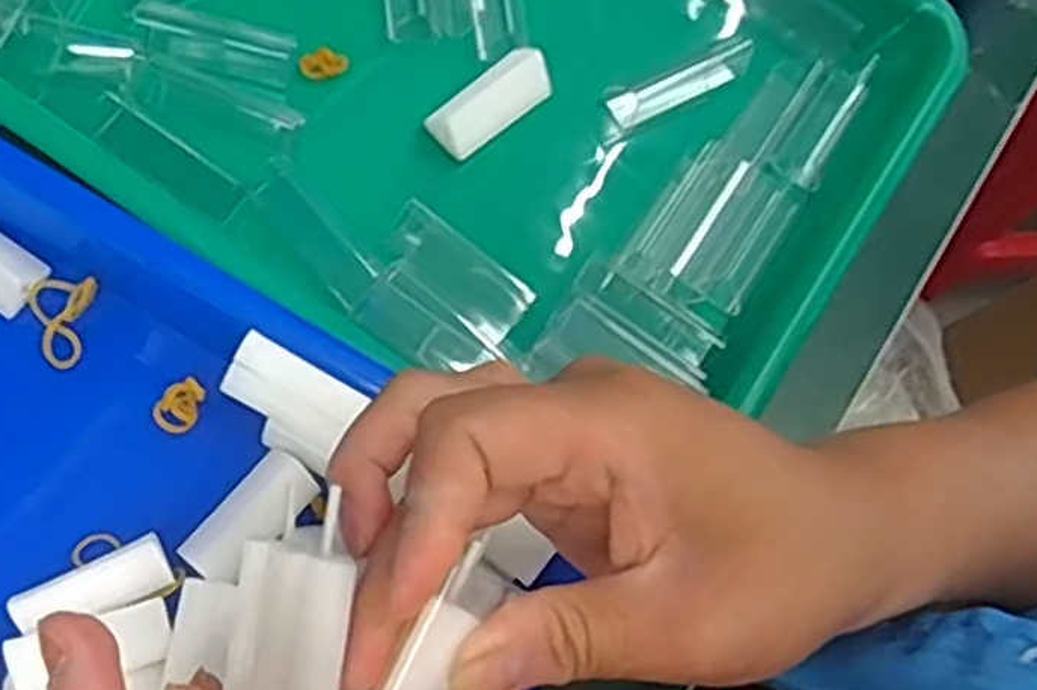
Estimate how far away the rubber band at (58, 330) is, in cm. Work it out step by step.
Opposite edges: (63, 279), (63, 372)
Actual span ≈ 3.0 cm
Apparent span = 372 − 279 = 93 px
Focal length ≈ 1010 px
Distance from the camera = focal length × actual span ÷ apparent span = 1010 × 3.0 ÷ 93 = 32.6 cm
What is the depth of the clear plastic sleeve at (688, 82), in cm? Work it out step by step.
Opposite edges: (606, 119), (753, 53)
Actual span ≈ 6.0 cm
Apparent span = √((753 − 606)² + (119 − 53)²) = 161 px
Distance from the camera = focal length × actual span ÷ apparent span = 1010 × 6.0 ÷ 161 = 37.6 cm
